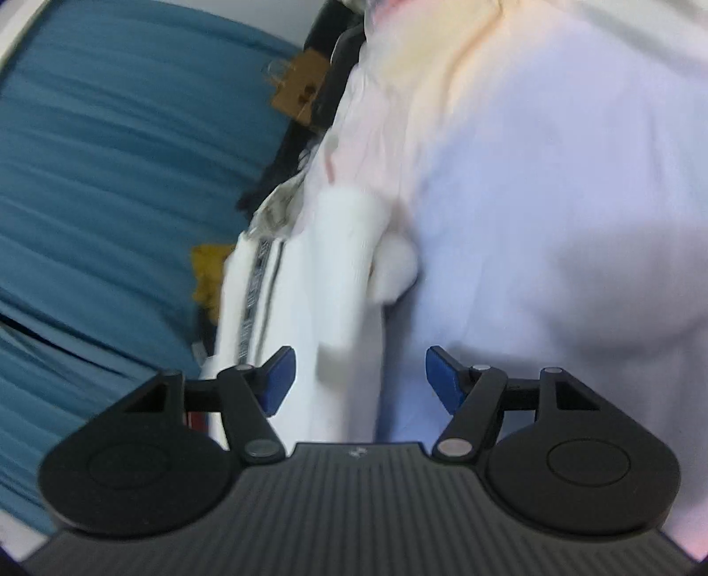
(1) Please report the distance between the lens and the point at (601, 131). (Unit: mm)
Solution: about 117 millimetres
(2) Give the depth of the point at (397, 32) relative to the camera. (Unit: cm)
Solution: about 37.5 centimetres
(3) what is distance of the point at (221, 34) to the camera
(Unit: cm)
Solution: about 120.6 centimetres
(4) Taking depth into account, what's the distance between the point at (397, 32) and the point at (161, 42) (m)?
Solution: about 1.485 metres
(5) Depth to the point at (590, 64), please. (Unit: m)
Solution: about 0.119 metres
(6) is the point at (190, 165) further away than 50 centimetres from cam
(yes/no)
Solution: yes
